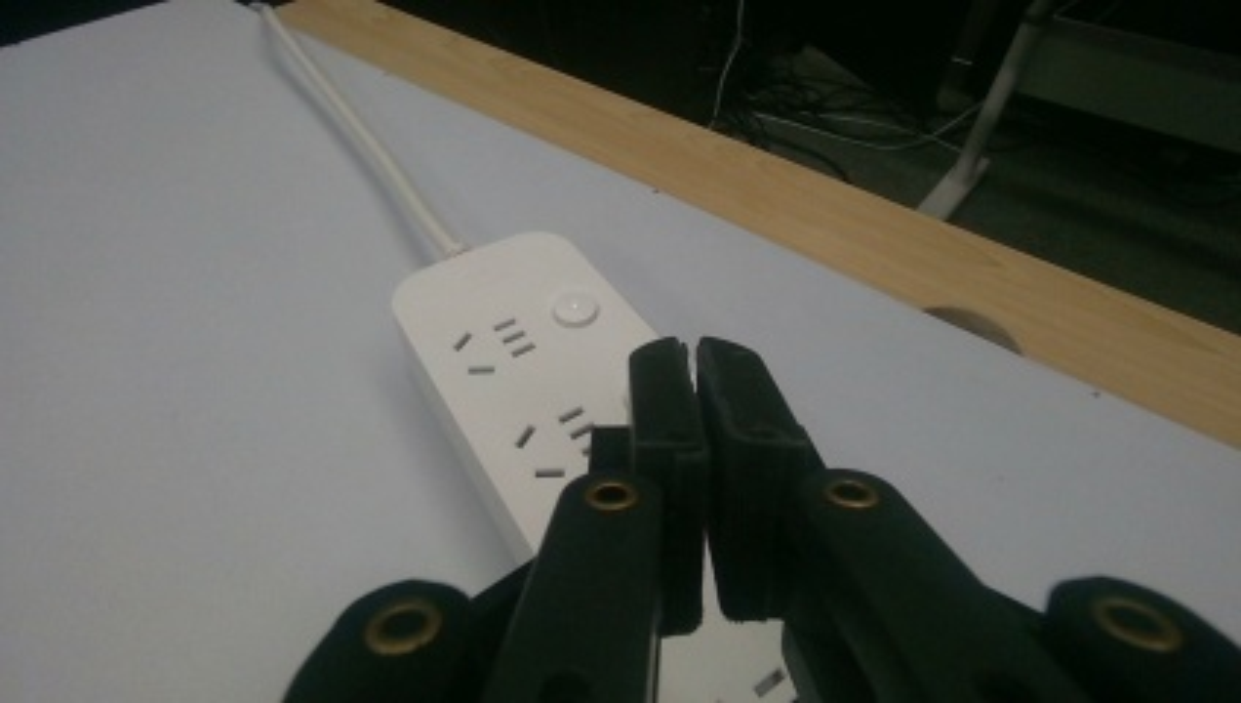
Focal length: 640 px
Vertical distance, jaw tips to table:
9.0 cm
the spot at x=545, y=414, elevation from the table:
3.2 cm
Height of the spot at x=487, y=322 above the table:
3.2 cm
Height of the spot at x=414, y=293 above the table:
3.2 cm
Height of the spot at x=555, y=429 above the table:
3.2 cm
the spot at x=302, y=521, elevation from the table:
0.0 cm
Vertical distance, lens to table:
17.8 cm
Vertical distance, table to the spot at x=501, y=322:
3.2 cm
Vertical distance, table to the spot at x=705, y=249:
0.0 cm
